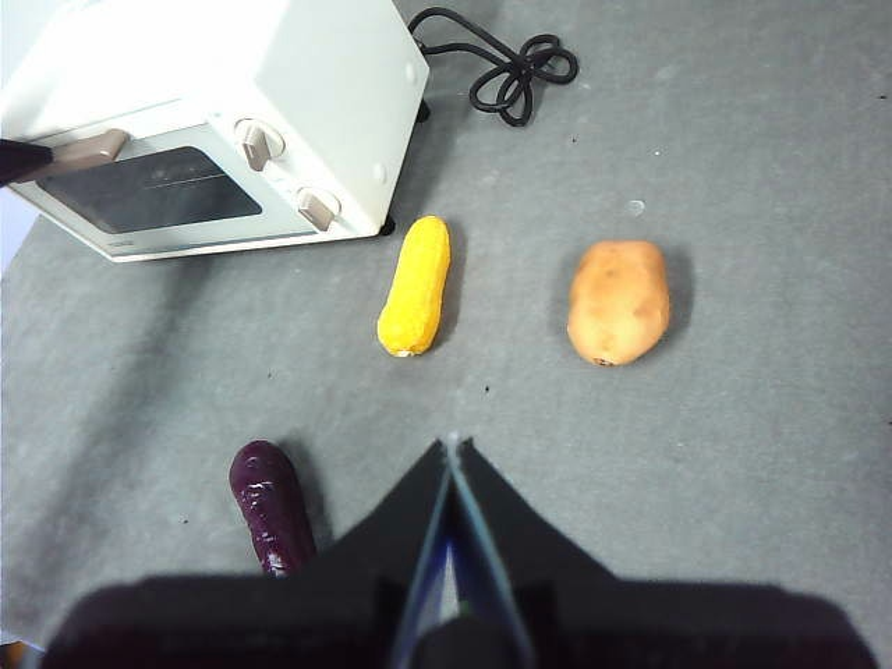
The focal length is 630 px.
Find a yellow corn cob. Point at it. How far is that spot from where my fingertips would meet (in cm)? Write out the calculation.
Where the fingertips would meet: at (456, 453), depth ≈ 13.4 cm
Yellow corn cob: at (414, 286), depth ≈ 49.1 cm
Ahead = object depth - fingertip depth = 49.1 - 13.4 = 35.7 cm
Right of the fingertips ≈ -3.3 cm
Down from the fingertips ≈ -6.2 cm
Distance = sqrt(ahead^2 + right^2 + down^2) = sqrt(35.7^2 + (-3.3)^2 + (-6.2)^2) = 36.4 cm
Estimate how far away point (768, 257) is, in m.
0.423
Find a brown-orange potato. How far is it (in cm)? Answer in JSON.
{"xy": [619, 300], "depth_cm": 39.2}
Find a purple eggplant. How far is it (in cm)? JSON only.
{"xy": [269, 505], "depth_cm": 45.0}
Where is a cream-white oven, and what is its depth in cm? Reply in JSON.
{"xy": [237, 112], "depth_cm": 44.3}
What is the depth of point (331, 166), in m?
0.488
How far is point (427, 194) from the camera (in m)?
0.590
